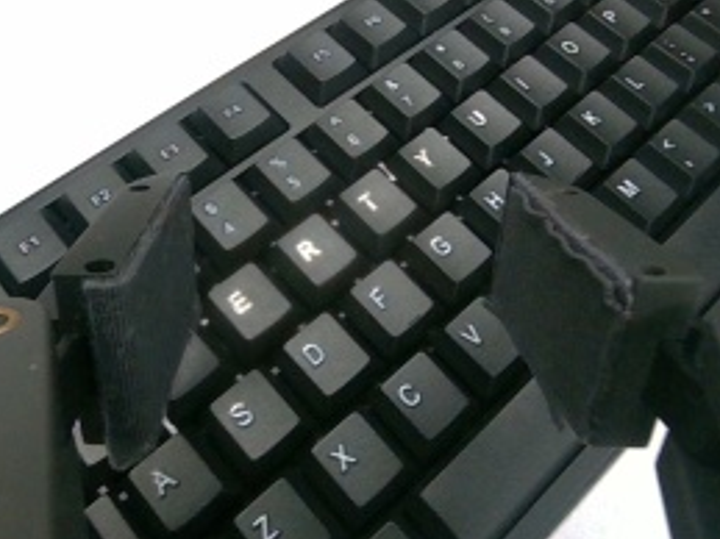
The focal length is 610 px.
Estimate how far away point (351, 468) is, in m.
0.114
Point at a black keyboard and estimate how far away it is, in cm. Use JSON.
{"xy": [654, 73], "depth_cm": 15.8}
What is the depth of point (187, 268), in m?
0.102
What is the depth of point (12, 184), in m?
0.160
